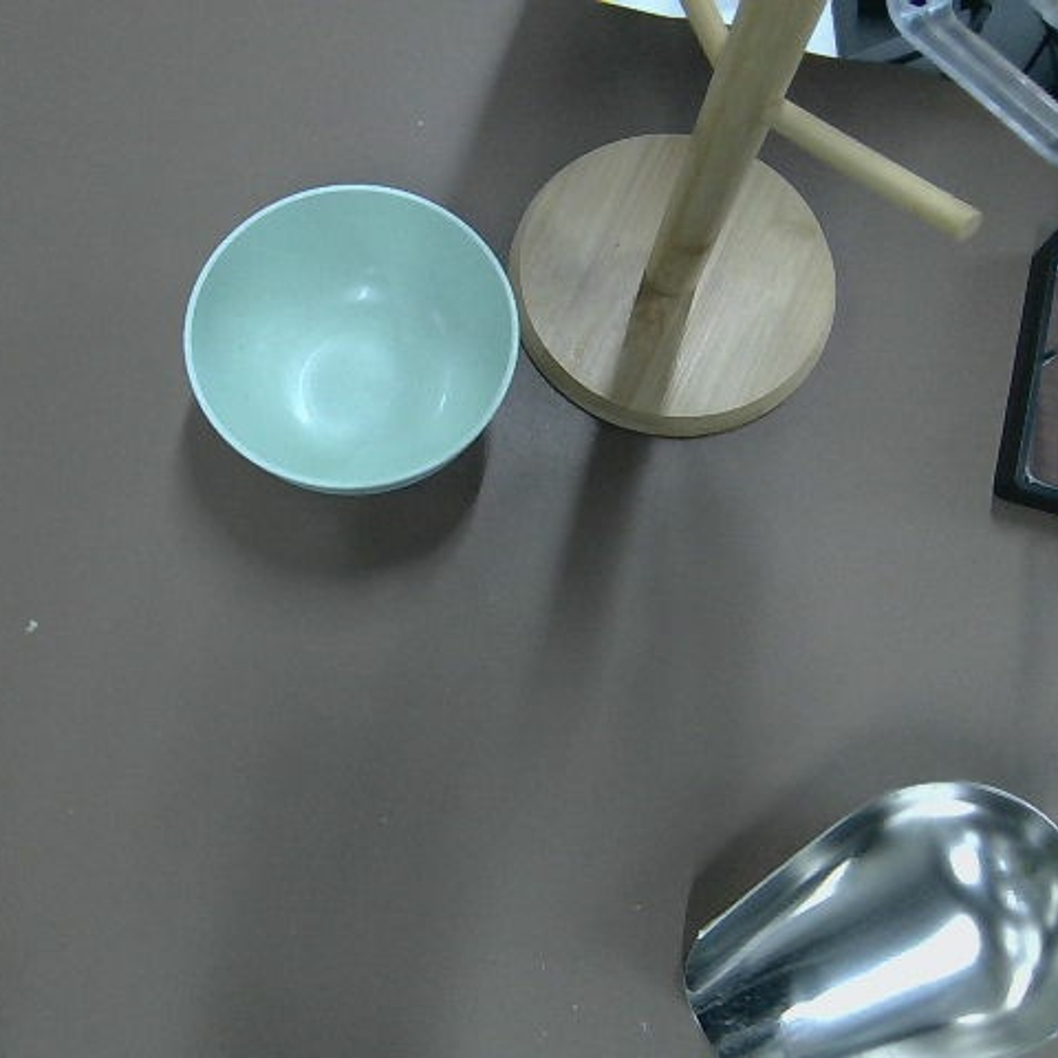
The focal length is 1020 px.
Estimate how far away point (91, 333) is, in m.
0.466
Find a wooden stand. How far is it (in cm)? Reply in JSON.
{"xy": [671, 265], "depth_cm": 43.9}
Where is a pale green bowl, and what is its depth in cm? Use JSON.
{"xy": [351, 336], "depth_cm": 45.4}
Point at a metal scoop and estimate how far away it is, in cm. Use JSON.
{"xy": [935, 926], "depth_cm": 37.9}
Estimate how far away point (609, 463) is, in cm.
45.3
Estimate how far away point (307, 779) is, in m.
0.414
